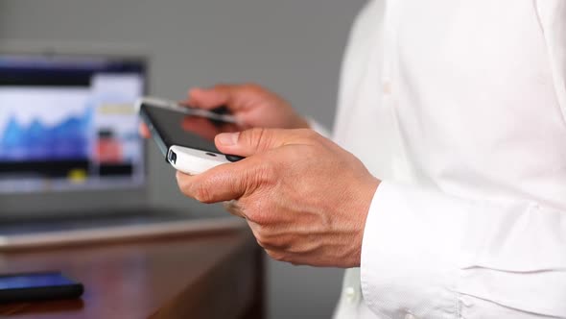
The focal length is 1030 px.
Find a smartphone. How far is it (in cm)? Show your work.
Pixel: (186, 134)
Opposite edges: (136, 106), (237, 160)
Apparent span = √((237 - 136)² + (160 - 106)²) = 115 px
True span ≈ 8.3 cm
Depth = focal length × true span / apparent span = 1030 × 8.3 / 115 = 74.3 cm
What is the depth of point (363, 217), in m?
0.643
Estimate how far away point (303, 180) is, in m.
0.632
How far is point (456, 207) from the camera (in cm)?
63.8
